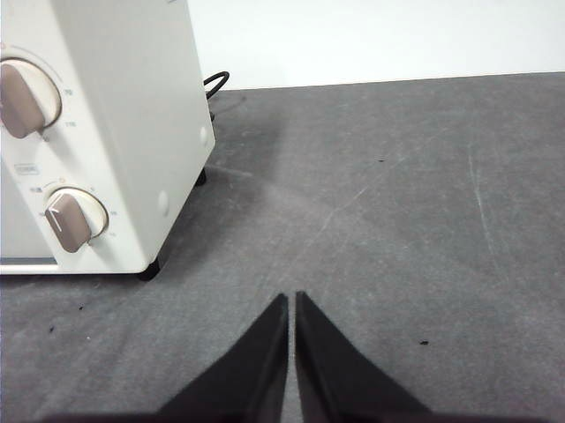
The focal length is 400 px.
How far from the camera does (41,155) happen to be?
22.6 centimetres

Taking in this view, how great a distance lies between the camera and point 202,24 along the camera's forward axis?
63.6 cm

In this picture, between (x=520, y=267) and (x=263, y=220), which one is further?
(x=263, y=220)

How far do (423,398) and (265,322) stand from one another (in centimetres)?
15.8

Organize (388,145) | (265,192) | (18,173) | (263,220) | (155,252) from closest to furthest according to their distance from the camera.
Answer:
(18,173) < (155,252) < (263,220) < (265,192) < (388,145)

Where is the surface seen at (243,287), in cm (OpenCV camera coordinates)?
(-3.5, 5.8, 29.7)

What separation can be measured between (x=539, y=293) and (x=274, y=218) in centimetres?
21.5

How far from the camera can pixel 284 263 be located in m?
0.317

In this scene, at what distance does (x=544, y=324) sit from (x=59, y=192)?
30.8 centimetres

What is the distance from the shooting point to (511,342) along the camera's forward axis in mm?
241

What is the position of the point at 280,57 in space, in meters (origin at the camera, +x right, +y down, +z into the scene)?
(-0.015, -0.253, 0.660)

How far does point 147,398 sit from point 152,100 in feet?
0.637

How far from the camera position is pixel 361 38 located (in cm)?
63.7

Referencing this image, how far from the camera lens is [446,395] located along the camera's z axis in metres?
0.217

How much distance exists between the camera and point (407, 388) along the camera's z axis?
0.222m

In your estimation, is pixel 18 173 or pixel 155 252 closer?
pixel 18 173

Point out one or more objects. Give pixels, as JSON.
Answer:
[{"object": "black power cord", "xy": [217, 83]}]

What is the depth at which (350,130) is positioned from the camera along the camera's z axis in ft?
1.719
